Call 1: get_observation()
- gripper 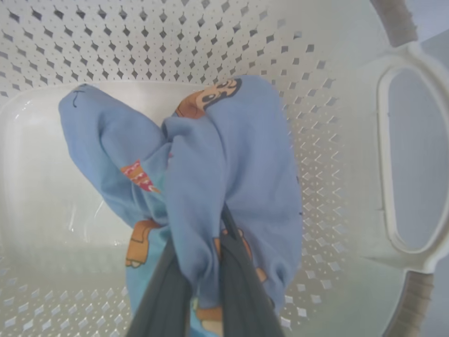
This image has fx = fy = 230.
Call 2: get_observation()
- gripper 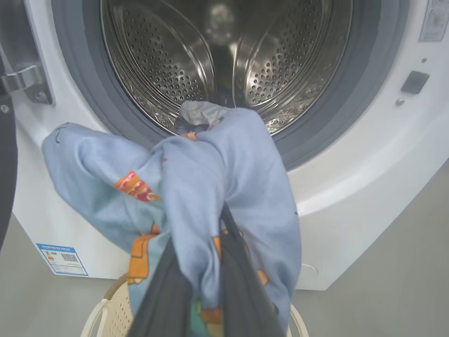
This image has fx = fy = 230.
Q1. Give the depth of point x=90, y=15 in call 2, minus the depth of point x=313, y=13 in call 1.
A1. 7.6 cm.

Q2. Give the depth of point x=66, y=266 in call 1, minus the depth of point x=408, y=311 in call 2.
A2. -32.0 cm.

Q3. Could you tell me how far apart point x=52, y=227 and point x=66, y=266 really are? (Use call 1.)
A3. 3.7 cm.

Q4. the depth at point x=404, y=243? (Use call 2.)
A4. 67.0 cm.

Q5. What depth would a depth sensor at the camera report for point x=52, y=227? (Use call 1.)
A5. 19.6 cm.

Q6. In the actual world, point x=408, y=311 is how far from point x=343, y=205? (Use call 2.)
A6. 40.0 cm.

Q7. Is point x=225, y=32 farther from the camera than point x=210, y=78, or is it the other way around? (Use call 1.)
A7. Point x=210, y=78.

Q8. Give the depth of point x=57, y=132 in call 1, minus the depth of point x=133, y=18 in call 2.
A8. -25.1 cm.

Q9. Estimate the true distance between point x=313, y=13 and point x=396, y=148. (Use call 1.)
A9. 25.3 cm.

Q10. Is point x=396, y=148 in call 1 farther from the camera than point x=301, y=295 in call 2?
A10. No.

